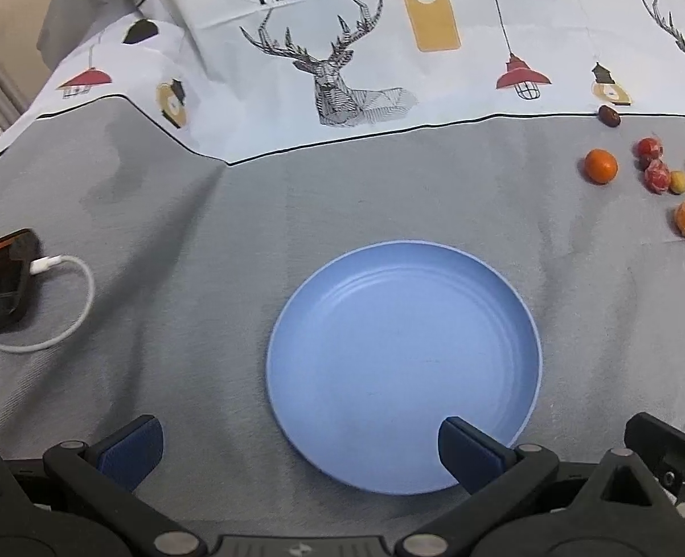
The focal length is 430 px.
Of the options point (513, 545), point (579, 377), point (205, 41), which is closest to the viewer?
point (513, 545)

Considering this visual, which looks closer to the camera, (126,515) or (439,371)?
(126,515)

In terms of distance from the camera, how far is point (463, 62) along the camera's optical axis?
1.661ft

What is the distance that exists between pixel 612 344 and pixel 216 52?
1.901 ft

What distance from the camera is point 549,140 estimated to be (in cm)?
44.1

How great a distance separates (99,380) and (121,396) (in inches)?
1.01

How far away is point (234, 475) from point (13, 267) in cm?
21.4

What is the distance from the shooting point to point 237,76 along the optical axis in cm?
53.4

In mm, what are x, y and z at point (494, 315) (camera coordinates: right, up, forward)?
(121, -27, 320)

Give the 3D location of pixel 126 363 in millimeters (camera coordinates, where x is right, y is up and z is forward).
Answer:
(-166, -63, 293)

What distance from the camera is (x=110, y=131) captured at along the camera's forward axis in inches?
13.72

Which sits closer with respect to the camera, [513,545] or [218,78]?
[513,545]

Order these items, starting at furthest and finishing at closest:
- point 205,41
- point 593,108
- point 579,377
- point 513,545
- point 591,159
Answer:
1. point 205,41
2. point 593,108
3. point 591,159
4. point 579,377
5. point 513,545

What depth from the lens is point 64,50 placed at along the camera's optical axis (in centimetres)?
55.1

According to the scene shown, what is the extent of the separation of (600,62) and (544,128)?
196 millimetres

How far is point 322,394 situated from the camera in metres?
0.31

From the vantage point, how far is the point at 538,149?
0.43m

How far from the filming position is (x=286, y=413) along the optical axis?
0.29 meters

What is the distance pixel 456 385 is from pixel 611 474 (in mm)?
227

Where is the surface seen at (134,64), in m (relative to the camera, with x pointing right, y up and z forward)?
(-0.244, 0.268, 0.424)

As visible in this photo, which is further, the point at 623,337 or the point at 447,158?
the point at 447,158

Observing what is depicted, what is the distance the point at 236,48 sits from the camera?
1.690ft

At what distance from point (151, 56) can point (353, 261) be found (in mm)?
376
